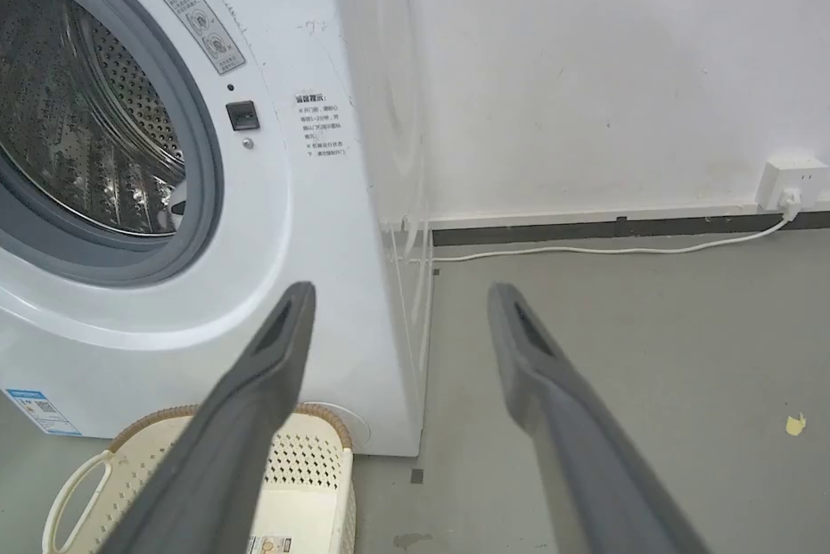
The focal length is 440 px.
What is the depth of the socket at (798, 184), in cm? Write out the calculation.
Actual span ≈ 11.1 cm
Endpoints: (760, 184), (825, 184)
Apparent span = 825 − 760 = 65 px
Distance = focal length × actual span / apparent span = 440 × 11.1 / 65 = 75.1 cm
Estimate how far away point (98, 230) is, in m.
0.54
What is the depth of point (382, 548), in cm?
51.2
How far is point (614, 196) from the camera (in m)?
0.87
